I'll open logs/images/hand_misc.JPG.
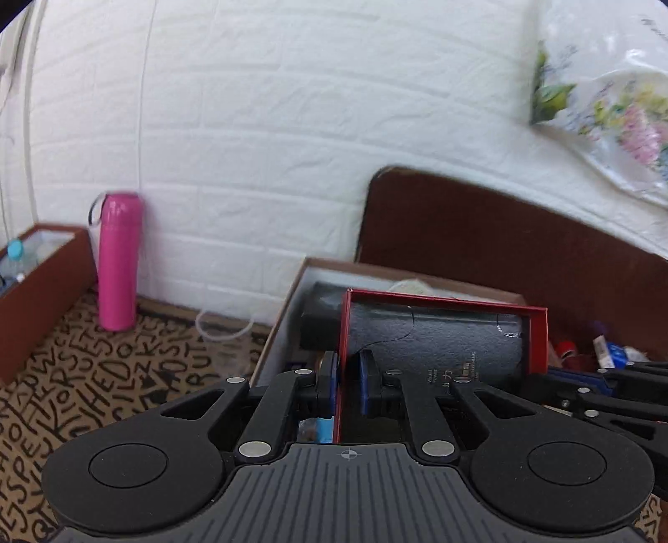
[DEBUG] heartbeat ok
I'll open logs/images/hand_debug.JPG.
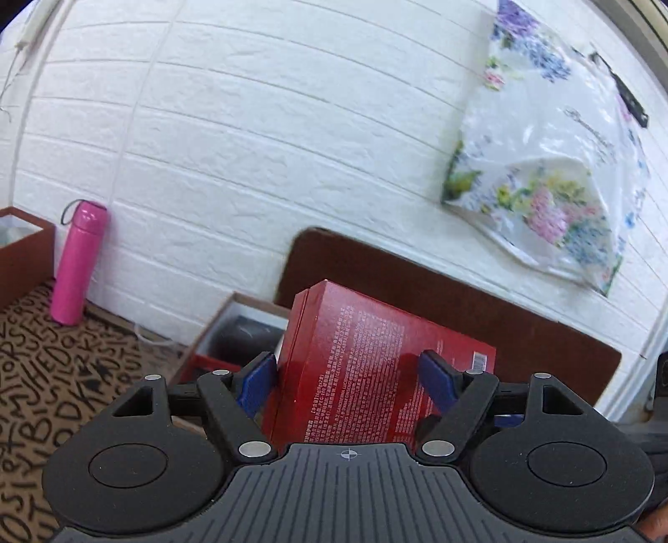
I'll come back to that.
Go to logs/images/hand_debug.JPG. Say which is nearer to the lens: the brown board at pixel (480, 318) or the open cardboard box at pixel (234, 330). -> The open cardboard box
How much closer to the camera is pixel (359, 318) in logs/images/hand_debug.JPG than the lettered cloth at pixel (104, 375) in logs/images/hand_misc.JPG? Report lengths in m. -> 0.151 meters
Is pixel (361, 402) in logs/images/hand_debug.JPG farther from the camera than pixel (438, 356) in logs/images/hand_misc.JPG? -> No
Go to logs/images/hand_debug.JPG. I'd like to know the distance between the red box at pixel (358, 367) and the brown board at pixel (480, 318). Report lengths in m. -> Approx. 0.421 meters
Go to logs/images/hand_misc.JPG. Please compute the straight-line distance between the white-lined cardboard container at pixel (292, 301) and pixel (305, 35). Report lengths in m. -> Approx. 0.306 meters
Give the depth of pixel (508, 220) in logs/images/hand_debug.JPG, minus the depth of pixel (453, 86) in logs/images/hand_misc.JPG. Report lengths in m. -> 0.155 meters
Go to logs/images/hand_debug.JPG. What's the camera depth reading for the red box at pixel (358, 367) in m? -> Approx. 0.137 meters
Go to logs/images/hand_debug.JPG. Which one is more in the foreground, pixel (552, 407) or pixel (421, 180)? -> Pixel (552, 407)
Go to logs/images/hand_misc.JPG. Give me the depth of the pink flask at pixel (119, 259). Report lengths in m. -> Approx. 0.353 meters
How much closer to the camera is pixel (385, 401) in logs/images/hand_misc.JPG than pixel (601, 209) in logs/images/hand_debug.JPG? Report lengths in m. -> 0.280 meters
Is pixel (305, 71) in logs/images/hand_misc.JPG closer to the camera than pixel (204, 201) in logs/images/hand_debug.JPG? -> Yes
